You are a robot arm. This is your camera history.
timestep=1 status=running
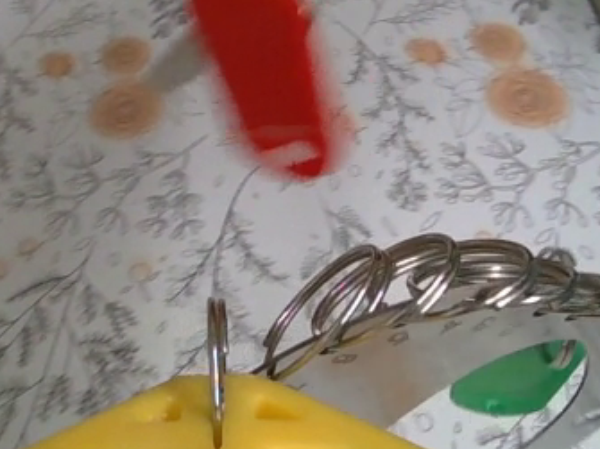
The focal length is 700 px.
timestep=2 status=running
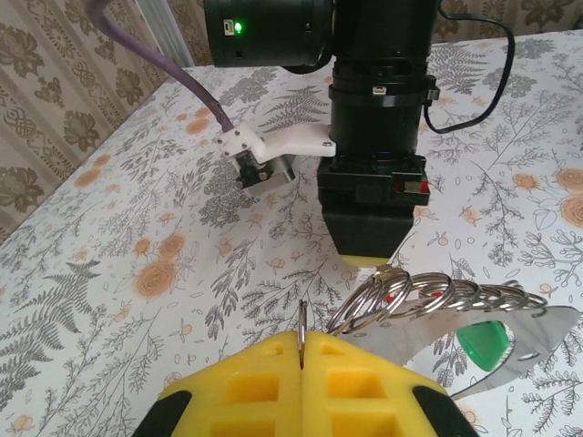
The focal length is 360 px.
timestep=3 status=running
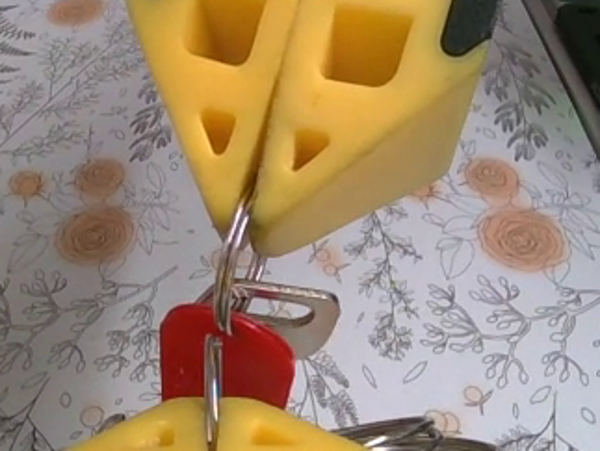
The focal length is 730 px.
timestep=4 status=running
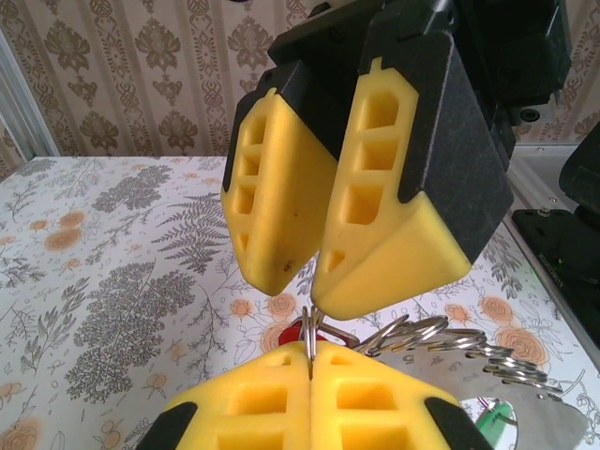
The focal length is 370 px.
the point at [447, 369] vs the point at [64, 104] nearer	point at [447, 369]
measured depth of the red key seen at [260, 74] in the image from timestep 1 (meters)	0.12
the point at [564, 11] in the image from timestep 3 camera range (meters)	0.48
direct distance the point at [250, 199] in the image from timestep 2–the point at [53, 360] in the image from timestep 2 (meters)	0.24
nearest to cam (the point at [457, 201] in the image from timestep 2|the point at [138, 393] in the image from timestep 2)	point at [138, 393] in the image from timestep 2
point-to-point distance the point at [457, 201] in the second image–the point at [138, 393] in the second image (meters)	0.33
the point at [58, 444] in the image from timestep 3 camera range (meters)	0.28
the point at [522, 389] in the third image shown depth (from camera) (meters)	0.30
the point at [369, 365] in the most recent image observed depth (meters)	0.08
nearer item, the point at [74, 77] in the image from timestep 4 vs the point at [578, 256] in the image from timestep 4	point at [578, 256] in the image from timestep 4
